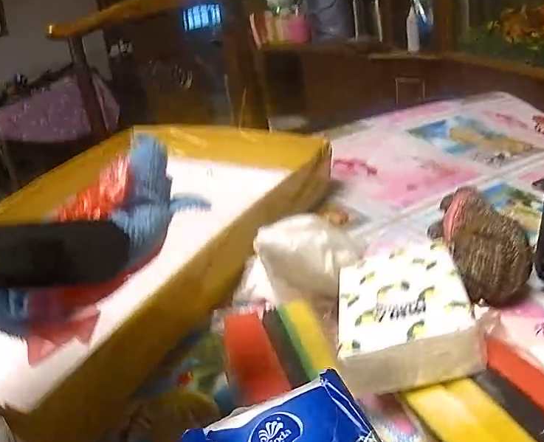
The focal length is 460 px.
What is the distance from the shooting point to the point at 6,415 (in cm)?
15.4

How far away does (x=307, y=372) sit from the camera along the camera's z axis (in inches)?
7.16

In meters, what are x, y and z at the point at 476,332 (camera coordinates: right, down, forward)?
(0.072, 0.037, 0.145)

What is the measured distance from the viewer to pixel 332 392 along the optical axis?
130 mm

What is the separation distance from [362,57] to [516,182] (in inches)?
51.95

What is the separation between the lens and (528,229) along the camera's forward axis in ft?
1.003

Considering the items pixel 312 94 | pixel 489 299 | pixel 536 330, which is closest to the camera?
pixel 536 330

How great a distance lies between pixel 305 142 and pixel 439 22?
52.98 inches

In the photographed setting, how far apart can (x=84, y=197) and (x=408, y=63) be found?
5.214ft

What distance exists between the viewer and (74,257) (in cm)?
11.5

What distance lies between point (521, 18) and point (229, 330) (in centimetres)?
148.6

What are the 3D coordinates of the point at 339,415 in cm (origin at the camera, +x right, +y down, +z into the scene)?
(2.0, 5.6, 12.2)

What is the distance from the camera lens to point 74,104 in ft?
11.339

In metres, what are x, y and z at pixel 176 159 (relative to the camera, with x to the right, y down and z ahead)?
(-0.101, -0.068, 0.474)

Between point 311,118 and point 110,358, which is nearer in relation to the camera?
point 110,358

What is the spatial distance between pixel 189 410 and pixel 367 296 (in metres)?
0.099

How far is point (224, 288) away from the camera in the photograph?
0.265 m

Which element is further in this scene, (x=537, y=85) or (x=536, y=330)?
(x=537, y=85)

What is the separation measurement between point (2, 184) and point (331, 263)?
13.615 feet

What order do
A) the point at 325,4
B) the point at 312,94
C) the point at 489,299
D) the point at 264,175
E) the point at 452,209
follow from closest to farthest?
1. the point at 489,299
2. the point at 452,209
3. the point at 264,175
4. the point at 325,4
5. the point at 312,94

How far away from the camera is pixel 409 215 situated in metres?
0.341

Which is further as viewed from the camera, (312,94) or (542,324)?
(312,94)

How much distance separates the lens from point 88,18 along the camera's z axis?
0.866 m
